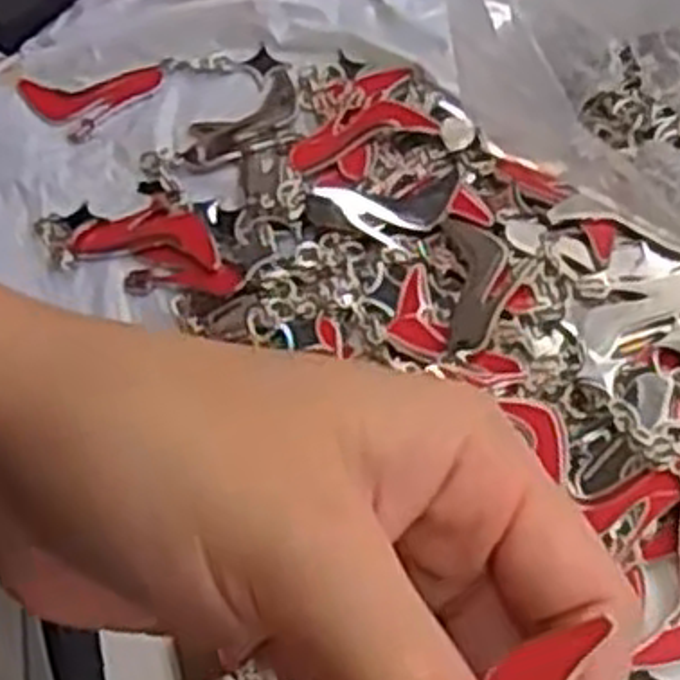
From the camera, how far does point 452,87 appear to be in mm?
372

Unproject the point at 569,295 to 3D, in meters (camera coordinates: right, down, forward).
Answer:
(0.064, -0.012, 0.327)

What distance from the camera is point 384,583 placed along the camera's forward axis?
0.589ft

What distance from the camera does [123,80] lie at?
1.277 feet

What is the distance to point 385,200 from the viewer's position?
34.9 cm

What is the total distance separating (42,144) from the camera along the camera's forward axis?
38.1 cm

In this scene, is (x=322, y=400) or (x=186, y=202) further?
(x=186, y=202)

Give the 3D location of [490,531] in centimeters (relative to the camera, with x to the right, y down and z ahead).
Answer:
(2.6, 3.3, 20.5)

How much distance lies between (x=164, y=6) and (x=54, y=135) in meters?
0.059

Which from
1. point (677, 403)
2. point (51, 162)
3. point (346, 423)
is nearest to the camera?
point (346, 423)

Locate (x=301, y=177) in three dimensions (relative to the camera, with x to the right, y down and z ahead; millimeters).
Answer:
(-12, -49, 357)

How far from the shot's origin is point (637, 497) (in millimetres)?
297

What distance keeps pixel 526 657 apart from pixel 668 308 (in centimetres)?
15.2

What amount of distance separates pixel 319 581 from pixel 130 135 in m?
0.236

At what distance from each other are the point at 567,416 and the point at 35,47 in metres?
0.218

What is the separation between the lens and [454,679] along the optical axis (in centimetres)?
17.6

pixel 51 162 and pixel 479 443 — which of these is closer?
pixel 479 443

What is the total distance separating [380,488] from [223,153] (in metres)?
0.197

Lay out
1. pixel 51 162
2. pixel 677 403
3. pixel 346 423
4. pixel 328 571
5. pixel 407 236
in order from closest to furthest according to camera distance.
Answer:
pixel 328 571 → pixel 346 423 → pixel 677 403 → pixel 407 236 → pixel 51 162

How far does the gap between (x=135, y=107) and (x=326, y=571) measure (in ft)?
0.800

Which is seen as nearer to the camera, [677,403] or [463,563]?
[463,563]

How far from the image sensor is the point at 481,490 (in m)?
0.203

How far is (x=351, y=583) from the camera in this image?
17.8 cm
